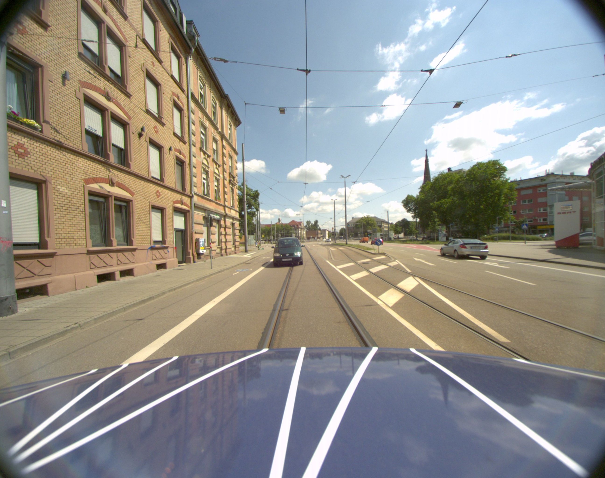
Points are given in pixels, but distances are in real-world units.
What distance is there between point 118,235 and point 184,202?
201 inches

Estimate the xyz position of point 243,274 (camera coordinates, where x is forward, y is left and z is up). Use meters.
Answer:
(10.84, 3.06, -1.71)

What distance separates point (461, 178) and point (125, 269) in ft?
205

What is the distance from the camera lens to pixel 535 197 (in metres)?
61.6

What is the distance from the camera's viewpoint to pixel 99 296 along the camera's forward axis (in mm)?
6569

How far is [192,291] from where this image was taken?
7.40 metres

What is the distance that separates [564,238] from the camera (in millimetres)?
21474

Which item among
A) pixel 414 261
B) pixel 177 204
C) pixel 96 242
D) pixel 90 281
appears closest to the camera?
pixel 90 281

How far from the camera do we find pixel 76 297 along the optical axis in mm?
6487

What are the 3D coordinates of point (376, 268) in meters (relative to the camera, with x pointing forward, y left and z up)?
(10.89, -3.72, -1.36)

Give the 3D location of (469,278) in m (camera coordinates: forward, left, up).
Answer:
(7.85, -6.12, -1.35)

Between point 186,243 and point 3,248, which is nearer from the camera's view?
point 3,248

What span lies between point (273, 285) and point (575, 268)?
14530mm

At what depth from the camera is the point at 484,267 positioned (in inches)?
426

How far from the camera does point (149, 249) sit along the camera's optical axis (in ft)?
33.3

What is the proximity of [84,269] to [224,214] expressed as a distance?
43.3ft

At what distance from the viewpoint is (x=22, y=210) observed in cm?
572

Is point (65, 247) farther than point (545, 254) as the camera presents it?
No

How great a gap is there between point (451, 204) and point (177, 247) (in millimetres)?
68232

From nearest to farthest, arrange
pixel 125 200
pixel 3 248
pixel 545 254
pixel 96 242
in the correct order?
pixel 3 248 → pixel 96 242 → pixel 125 200 → pixel 545 254

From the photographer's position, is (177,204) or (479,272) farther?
(177,204)

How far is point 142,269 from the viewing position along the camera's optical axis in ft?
31.7

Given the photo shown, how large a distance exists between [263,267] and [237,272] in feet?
6.47
